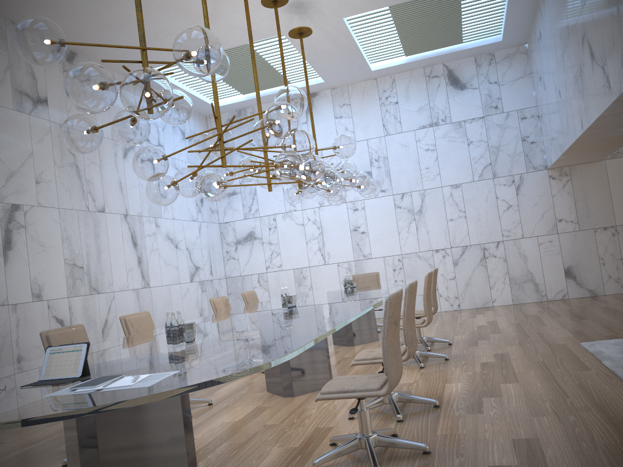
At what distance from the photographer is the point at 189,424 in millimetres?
2830

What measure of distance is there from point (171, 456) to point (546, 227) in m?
9.34

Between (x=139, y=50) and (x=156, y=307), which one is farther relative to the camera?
(x=156, y=307)

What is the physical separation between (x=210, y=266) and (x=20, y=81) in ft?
18.0

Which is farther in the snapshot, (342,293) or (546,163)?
(546,163)

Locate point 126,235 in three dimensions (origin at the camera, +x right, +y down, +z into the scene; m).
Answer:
(-3.06, 0.04, 8.91)

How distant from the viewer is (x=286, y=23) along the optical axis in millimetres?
8321

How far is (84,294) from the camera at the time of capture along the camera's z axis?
25.5 ft

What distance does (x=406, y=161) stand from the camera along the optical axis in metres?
11.1

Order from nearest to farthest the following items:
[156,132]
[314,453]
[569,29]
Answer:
[314,453] < [569,29] < [156,132]

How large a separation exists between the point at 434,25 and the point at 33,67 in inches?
252

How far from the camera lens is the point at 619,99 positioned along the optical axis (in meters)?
5.51

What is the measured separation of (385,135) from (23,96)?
6.77 metres

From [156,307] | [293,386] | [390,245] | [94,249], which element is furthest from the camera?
[390,245]

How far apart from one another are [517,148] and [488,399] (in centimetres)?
745

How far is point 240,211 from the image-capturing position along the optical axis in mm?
12180

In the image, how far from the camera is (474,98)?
1079 cm

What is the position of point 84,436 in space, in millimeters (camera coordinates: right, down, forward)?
(-1074, 959, 2550)

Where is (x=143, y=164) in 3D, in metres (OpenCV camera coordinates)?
(-1.32, -0.54, 4.23)

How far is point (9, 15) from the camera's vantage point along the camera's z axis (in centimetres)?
705

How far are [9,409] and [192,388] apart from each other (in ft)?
2.21

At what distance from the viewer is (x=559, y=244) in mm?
10284

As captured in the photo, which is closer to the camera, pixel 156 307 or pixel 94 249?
pixel 94 249
